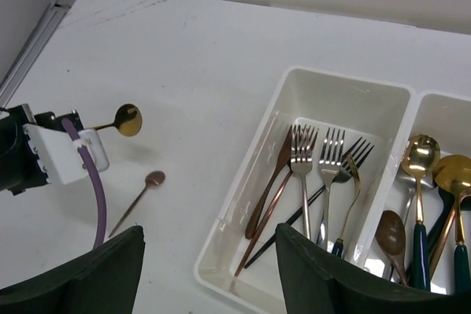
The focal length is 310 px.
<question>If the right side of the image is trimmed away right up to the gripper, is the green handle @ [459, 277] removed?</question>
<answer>yes</answer>
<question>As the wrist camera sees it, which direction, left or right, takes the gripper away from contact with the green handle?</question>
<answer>left</answer>
